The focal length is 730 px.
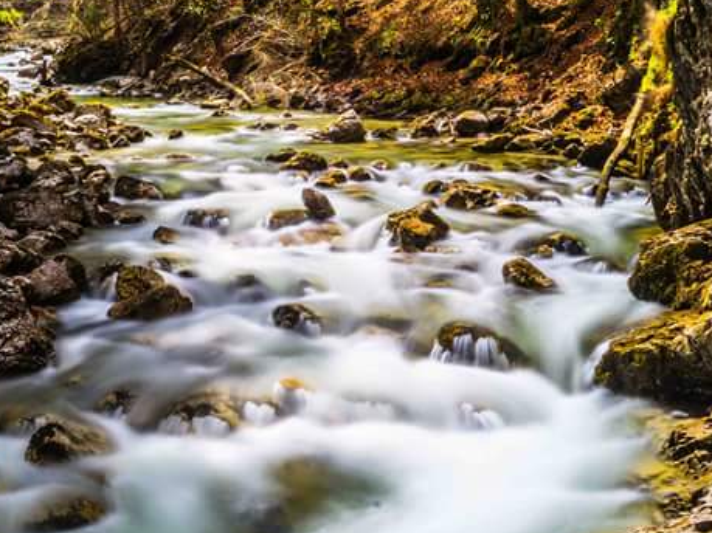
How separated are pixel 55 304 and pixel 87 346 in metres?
0.90

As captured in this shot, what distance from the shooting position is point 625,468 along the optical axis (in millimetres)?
4771

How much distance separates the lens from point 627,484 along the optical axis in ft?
15.1

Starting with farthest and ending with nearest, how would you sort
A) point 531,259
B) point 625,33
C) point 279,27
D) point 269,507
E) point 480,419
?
point 279,27 → point 625,33 → point 531,259 → point 480,419 → point 269,507

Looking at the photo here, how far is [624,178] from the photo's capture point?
10.5 m

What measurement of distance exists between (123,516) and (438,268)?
4395mm

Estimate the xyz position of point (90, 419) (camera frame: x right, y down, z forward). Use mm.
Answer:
(-2101, 1209, 5728)

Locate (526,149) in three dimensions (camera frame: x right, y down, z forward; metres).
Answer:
(2.99, -2.07, 13.07)

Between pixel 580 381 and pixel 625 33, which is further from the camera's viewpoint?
pixel 625 33

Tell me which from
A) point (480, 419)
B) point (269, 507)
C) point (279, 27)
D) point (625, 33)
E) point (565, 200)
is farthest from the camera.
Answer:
point (279, 27)

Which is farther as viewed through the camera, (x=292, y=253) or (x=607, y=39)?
(x=607, y=39)

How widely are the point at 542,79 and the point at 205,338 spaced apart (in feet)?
35.9

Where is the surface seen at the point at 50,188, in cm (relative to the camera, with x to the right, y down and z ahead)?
(-416, -107, 975)

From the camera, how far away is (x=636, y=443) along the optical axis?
496cm

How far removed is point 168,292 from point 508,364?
3.45 metres

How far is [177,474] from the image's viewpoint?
5146 mm

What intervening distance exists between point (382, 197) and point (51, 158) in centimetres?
548

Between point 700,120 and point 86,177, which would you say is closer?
point 700,120

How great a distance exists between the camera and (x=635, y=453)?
4.88 m

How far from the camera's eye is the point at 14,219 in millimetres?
8798

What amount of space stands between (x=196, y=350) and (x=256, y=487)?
2.03 m

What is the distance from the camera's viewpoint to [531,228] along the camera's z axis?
9.01 meters

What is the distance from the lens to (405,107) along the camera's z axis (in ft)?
57.0
